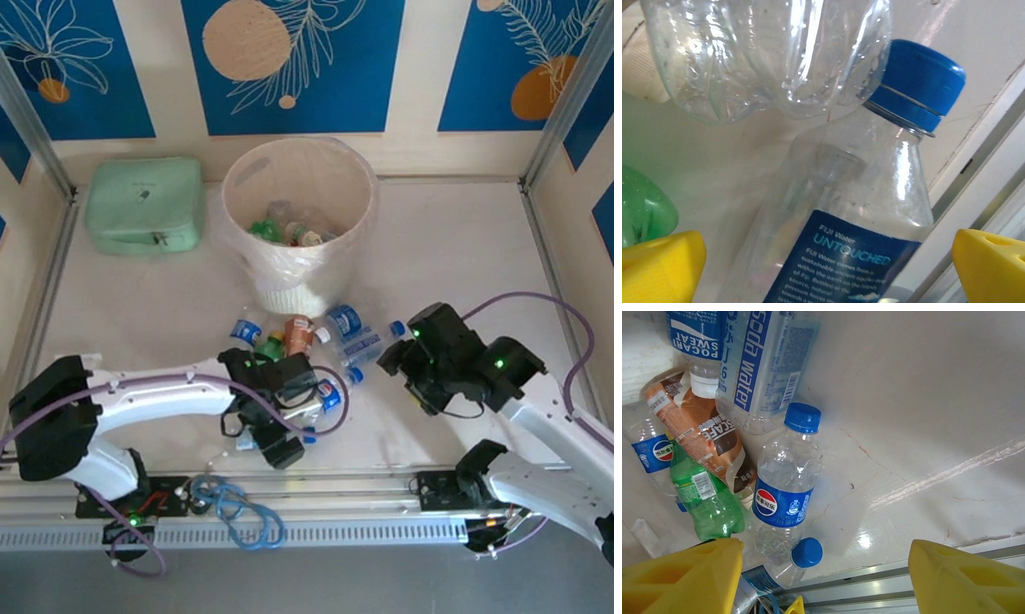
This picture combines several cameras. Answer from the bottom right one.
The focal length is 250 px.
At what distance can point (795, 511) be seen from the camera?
0.767ft

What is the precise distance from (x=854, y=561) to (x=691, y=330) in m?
0.275

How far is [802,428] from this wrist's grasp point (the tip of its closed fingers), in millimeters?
133

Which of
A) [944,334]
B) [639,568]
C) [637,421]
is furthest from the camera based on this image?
[637,421]

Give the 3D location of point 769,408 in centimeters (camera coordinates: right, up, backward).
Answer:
(-4.2, 4.3, -19.9)

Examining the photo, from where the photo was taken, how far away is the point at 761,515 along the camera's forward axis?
23.8 centimetres

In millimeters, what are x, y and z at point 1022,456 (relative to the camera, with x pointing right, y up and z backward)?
(139, 4, -170)

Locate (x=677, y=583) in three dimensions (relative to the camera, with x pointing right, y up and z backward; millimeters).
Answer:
(-36, -30, -61)

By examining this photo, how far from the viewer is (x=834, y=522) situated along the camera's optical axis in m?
0.278

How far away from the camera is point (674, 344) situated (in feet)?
0.649

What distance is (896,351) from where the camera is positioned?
0.181m

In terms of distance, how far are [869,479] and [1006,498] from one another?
0.352 ft

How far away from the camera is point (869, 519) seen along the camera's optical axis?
0.253 meters

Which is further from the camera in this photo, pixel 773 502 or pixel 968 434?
pixel 773 502

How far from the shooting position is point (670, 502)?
0.454 metres

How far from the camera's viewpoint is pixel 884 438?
0.212m

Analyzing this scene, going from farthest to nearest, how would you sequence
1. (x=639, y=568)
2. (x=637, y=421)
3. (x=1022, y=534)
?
(x=637, y=421)
(x=1022, y=534)
(x=639, y=568)

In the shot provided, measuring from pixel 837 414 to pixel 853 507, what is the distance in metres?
0.097

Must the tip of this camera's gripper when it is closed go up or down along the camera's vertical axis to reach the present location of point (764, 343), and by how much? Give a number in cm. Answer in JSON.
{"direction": "up", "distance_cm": 11.4}

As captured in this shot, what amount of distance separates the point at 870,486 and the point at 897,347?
0.122 meters

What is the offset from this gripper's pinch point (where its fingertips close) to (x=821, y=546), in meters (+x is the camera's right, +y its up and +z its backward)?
(-0.002, -0.060, -0.184)

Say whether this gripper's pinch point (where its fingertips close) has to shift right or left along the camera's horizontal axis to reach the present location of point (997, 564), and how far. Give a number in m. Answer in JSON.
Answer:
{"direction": "right", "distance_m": 0.050}

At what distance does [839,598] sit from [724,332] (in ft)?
1.089

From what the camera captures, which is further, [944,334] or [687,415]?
[687,415]

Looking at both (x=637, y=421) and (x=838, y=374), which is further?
(x=637, y=421)

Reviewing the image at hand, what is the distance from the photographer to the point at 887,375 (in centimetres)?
19.1

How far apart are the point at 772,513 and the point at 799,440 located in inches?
2.88
